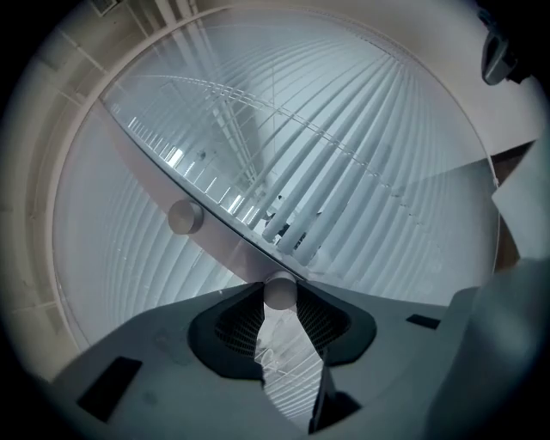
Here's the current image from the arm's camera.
The straight-line distance between point (223, 161) and the pale upright frame bar at pixel (215, 246) is 9 cm.
The direct distance between point (295, 298) and point (216, 229) works out to 9 cm.
Point (219, 285) and point (247, 237) sit about 7 cm from each other.
Going straight from point (235, 174) to point (222, 242) covers 7 cm.
In this image, the depth of the pale upright frame bar at pixel (215, 246) is roughly 11 cm.
The image puts point (235, 174) at a depth of 13 cm.
